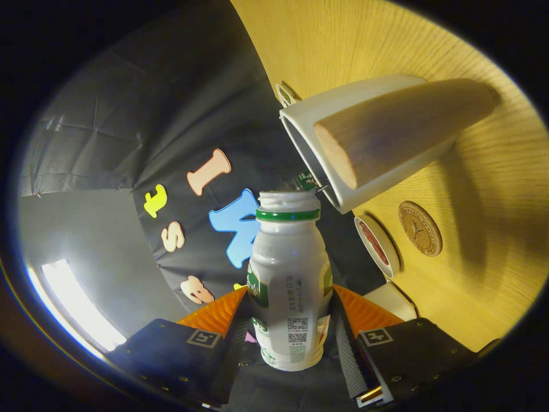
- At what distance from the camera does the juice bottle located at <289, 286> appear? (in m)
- 0.092 m or so.
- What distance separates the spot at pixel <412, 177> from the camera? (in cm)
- Its depth is about 15.7 cm.
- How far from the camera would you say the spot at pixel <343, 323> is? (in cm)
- Depth: 7.7 cm.
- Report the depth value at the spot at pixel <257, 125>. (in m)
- About 0.718 m from the camera.
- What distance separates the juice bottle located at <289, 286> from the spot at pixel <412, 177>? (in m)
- Best guess: 0.174 m.
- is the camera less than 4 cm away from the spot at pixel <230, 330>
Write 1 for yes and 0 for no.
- 0
